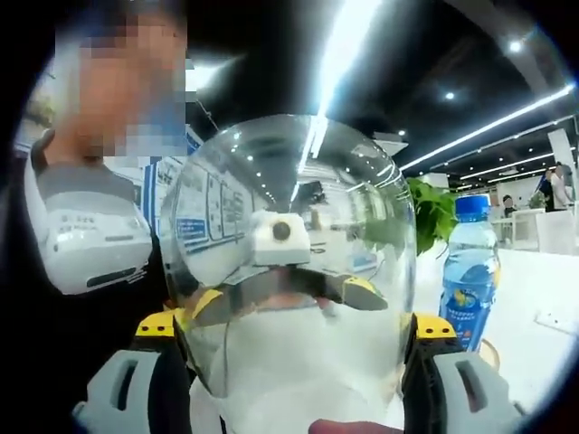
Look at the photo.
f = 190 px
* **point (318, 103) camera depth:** 2491 millimeters
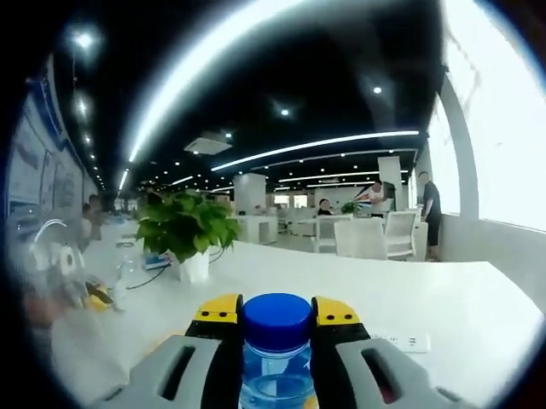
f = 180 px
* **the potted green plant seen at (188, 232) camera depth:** 486 millimeters
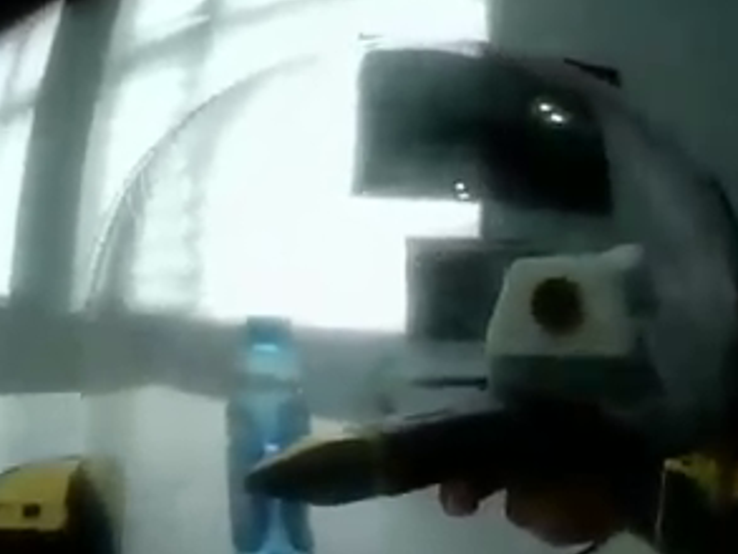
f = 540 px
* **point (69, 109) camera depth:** 2448 millimeters
